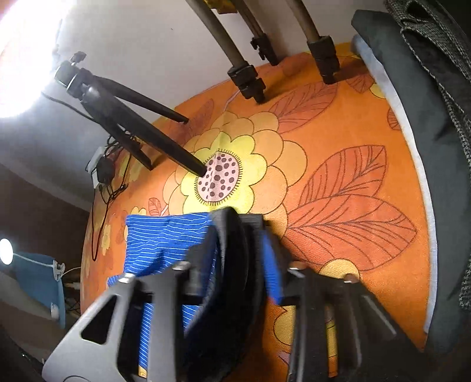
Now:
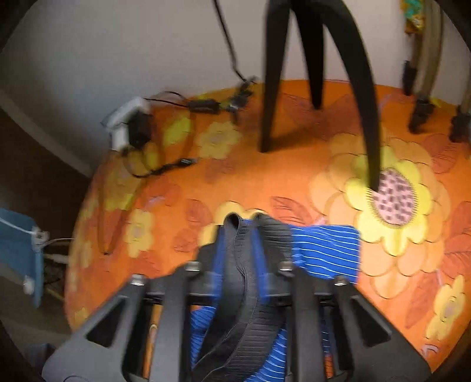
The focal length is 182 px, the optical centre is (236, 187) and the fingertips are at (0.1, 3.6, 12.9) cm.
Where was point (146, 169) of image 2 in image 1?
[109, 197]
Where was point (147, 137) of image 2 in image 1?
[111, 174]
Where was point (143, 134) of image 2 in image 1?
[107, 173]
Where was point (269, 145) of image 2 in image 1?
[150, 164]
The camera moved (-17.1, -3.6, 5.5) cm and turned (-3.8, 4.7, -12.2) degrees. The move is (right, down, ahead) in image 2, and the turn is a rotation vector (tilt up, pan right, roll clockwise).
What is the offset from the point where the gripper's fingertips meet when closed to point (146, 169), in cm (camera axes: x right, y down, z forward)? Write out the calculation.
Match in image 1: (109, 197)
Lens distortion: too large to triangulate
Depth by eye ≈ 26.6 cm
Right of the camera ≈ -14.3 cm
Down from the camera ≈ -2.9 cm
From the fingertips = (right, down, depth) − fingertips = (-14.3, -2.9, 26.6) − (0.1, 3.6, 12.9) = (-14.4, -6.5, 13.7) cm
Would the fingertips close on that exact spot? no
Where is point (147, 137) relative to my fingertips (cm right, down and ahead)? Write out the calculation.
Match in image 1: (111, 174)
Lens distortion: too large to triangulate
Depth by eye ≈ 29.3 cm
Right of the camera ≈ -16.0 cm
Down from the camera ≈ -9.1 cm
From the fingertips = (right, down, depth) − fingertips = (-16.0, -9.1, 29.3) − (0.1, 3.6, 12.9) = (-16.1, -12.7, 16.4) cm
Would the fingertips close on that exact spot? no
